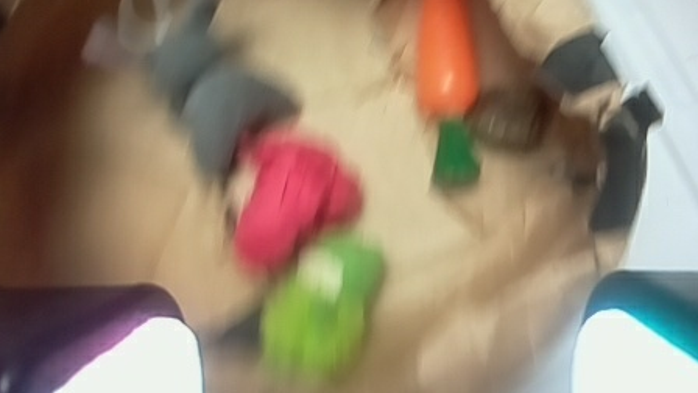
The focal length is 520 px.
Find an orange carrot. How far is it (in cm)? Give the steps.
Location: (446, 60)
Edge pixels: (419, 24), (469, 24)
Size in the image = 469 - 419 = 50 px
Real size ≈ 2.5 cm
Depth = focal length * real size / size in the image = 520 * 2.5 / 50 = 26.0 cm
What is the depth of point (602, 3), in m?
0.277
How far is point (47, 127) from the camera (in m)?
0.255
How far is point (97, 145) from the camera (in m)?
0.256
